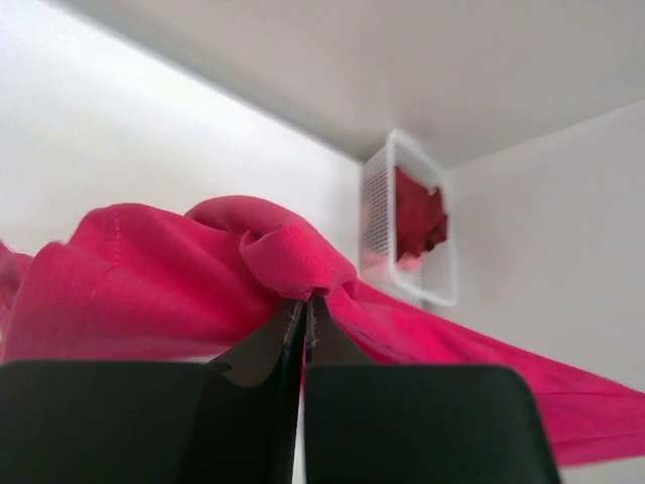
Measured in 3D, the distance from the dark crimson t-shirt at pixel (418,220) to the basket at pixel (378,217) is 5 inches.
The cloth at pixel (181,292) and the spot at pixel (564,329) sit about 33 inches from each other.
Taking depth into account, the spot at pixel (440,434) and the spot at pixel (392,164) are 32 inches apart.
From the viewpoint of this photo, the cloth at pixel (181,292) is 6 inches away.
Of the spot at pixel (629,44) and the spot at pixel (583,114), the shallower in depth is the spot at pixel (629,44).
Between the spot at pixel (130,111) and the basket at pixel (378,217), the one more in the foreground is the spot at pixel (130,111).
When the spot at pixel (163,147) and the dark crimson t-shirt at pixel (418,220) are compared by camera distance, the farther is the dark crimson t-shirt at pixel (418,220).
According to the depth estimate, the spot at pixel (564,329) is 31 inches from the camera.
